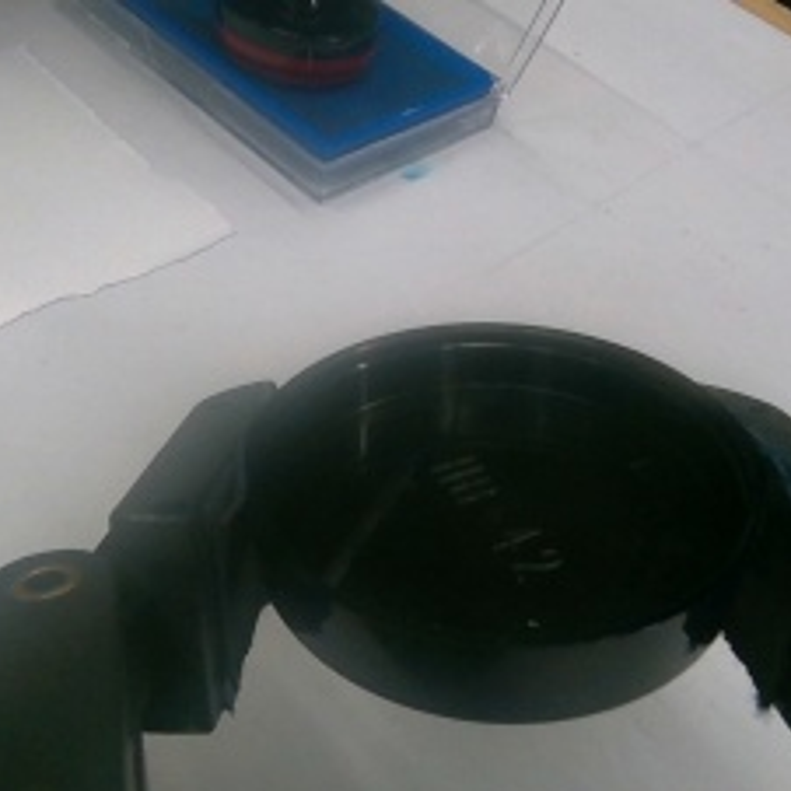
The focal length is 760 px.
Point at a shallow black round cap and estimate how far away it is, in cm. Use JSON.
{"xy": [505, 481], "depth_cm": 10.7}
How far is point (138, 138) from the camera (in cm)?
22.9
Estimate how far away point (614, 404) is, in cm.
11.2
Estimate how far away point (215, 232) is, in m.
0.213
